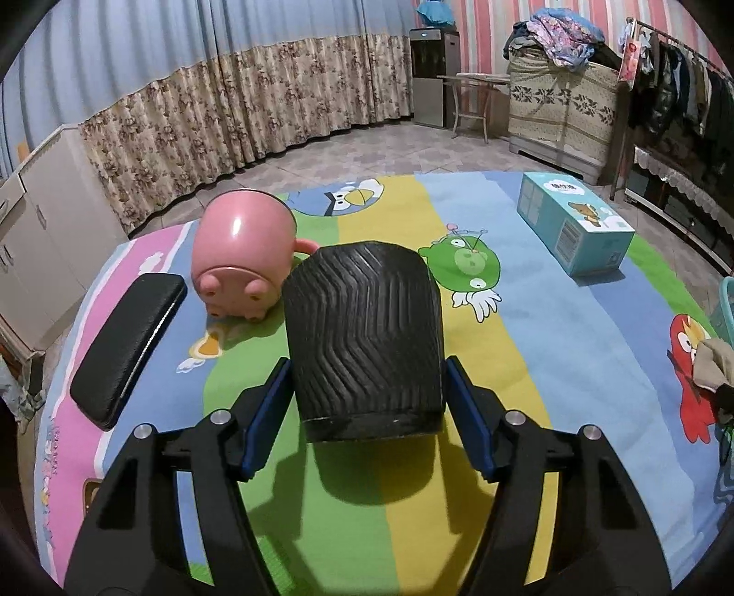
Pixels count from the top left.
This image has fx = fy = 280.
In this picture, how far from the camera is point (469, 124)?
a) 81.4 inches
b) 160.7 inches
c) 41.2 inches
a
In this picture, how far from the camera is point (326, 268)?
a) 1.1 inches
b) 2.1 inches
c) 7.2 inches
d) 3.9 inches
d
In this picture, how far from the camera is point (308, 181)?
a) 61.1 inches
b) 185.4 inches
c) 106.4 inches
a
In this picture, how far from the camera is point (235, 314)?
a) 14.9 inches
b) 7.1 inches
b
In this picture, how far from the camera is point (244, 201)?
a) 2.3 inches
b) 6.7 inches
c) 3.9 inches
b
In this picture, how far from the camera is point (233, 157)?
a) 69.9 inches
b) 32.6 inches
a
